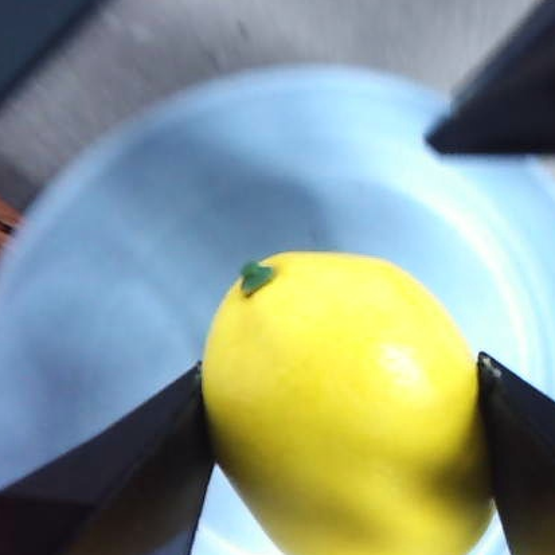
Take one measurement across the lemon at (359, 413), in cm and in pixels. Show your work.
True span ≈ 4.9 cm
Endpoints: (211, 431), (476, 399)
Apparent span = sqrt((476 - 211)^2 + (431 - 399)^2) = 267 px
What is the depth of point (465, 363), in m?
0.114
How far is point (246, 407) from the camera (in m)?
0.104
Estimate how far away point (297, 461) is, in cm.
10.1
